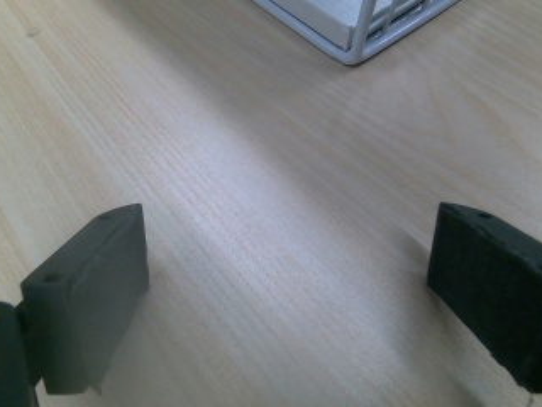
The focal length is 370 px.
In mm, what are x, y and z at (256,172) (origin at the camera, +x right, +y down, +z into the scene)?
(-5, -10, 119)

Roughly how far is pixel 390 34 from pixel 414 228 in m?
0.079

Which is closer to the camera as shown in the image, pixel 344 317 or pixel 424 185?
pixel 344 317

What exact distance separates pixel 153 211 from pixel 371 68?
9.8 cm

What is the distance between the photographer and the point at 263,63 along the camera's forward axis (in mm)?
144

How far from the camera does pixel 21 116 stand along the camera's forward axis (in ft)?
0.418

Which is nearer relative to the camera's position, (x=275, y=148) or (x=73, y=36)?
(x=275, y=148)

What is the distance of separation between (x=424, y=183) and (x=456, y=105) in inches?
1.50

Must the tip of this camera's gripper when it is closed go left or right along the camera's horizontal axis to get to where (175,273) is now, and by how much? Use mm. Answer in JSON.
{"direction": "left", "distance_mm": 31}

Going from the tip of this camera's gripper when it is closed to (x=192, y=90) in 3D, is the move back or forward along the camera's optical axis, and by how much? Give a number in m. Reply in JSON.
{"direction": "forward", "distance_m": 0.023}

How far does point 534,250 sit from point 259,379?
6.5 centimetres

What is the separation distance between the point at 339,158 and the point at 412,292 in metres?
0.047

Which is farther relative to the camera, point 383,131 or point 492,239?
point 383,131

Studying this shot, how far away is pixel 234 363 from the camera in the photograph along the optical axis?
91mm

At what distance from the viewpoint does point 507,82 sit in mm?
142

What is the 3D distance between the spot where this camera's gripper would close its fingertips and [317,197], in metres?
0.013

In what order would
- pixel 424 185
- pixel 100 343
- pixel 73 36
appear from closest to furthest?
1. pixel 100 343
2. pixel 424 185
3. pixel 73 36

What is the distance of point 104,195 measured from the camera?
11.3 cm

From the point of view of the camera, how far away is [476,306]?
76 mm

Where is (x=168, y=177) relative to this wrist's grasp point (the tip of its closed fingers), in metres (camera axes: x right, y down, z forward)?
(-0.037, -0.015, 0.004)

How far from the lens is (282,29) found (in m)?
0.153

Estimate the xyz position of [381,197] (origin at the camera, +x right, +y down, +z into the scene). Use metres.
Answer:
(0.034, -0.002, 0.116)

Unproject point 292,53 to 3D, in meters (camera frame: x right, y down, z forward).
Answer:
(0.008, -0.060, 0.147)

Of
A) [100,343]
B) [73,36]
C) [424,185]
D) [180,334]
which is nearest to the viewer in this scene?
[100,343]

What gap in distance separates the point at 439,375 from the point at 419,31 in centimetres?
13.2

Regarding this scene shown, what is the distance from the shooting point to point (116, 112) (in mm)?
129

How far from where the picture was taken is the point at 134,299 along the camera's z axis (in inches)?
3.60
